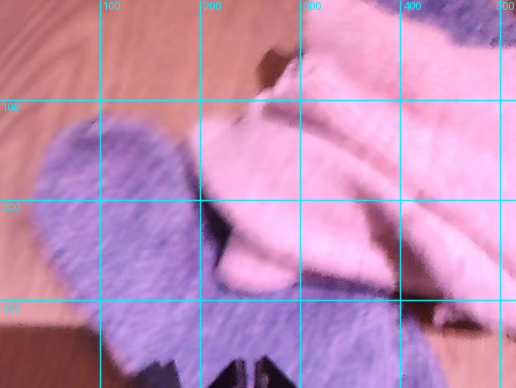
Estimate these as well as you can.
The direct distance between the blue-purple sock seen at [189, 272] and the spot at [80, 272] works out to 4 cm.
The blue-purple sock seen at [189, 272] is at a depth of 24 cm.
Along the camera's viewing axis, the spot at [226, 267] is 23 cm out.
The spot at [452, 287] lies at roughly 21 cm from the camera.
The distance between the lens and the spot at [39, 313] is 23 cm.
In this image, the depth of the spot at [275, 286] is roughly 23 cm.
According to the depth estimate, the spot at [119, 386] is 22 cm from the camera.
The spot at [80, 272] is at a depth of 23 cm.
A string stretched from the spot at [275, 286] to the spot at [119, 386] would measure 6 cm.
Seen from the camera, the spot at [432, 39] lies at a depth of 25 cm.
